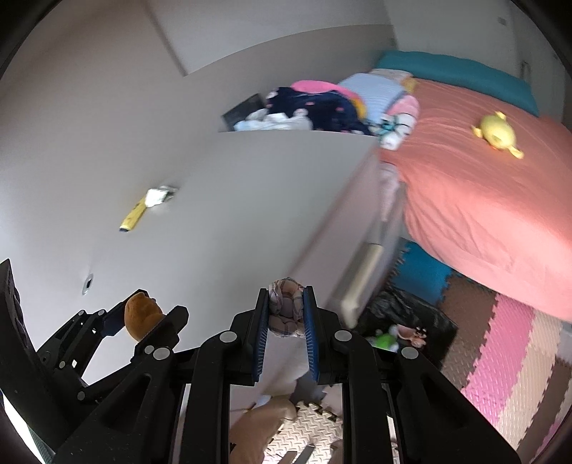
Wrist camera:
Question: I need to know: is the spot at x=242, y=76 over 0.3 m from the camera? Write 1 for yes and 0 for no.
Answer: 1

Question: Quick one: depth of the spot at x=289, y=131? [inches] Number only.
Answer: 16.8

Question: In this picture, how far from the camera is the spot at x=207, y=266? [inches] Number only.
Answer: 10.8

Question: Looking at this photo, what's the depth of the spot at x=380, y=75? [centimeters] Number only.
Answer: 98.3

